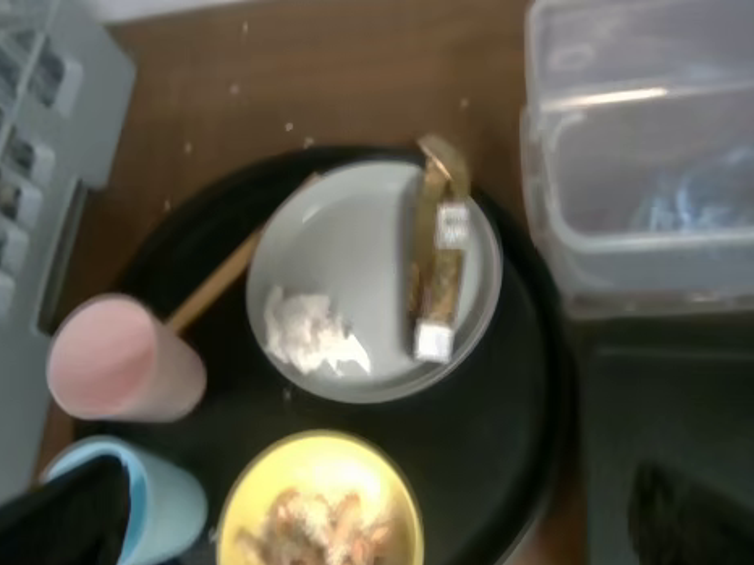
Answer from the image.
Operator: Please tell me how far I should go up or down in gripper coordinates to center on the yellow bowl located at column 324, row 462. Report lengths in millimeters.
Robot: Move the gripper 166 mm down.
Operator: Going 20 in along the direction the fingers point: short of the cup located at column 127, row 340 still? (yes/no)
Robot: no
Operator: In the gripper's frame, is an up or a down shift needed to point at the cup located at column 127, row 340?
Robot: Shift down.
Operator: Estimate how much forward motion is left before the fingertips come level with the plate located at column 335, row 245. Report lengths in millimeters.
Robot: 323 mm forward.
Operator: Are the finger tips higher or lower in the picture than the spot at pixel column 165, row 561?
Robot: In the picture, the finger tips appear higher than the spot at pixel column 165, row 561.
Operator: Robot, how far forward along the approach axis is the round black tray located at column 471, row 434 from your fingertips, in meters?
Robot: Approximately 0.20 m.
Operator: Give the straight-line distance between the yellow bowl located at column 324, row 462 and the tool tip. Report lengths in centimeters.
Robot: The yellow bowl located at column 324, row 462 is 25 cm away.
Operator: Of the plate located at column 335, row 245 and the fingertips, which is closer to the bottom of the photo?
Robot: The fingertips are closer to the bottom edge than the plate located at column 335, row 245.
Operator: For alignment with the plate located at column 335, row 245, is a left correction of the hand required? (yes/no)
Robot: yes
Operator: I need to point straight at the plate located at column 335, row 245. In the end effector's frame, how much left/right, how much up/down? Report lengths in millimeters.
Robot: You'd move 34 mm left and 70 mm down.
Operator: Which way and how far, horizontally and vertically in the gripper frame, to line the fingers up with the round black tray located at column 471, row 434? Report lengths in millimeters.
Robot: It's 62 mm right and 159 mm down.
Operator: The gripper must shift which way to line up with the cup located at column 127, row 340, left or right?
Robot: Pretty sure it's left.
